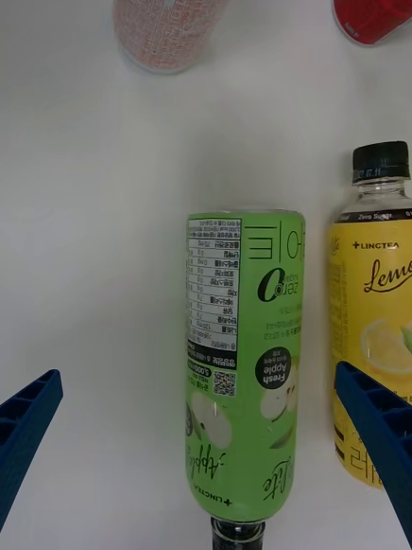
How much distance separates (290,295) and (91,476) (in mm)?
168

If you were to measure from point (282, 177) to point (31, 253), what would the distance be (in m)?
0.159

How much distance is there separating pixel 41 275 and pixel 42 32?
13.0 cm

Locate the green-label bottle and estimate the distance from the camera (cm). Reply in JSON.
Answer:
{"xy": [247, 381], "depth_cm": 18.1}

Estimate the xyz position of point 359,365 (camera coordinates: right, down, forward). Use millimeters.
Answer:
(90, 53, 220)

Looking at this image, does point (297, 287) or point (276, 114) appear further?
point (276, 114)

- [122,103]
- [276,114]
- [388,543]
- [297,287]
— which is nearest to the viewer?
[297,287]

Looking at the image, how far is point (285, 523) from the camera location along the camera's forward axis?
27.5cm

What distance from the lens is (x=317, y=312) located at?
0.259 meters

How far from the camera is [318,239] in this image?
0.829ft

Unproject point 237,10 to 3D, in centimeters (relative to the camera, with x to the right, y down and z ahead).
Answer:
(1.9, -15.9, 21.8)

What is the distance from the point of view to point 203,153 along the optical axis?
0.224 meters

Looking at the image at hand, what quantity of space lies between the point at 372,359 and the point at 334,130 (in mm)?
148

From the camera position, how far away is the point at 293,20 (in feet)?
0.750

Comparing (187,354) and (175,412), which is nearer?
(187,354)

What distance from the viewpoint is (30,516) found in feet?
0.729

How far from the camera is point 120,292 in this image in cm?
22.0

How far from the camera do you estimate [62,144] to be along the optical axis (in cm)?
20.1
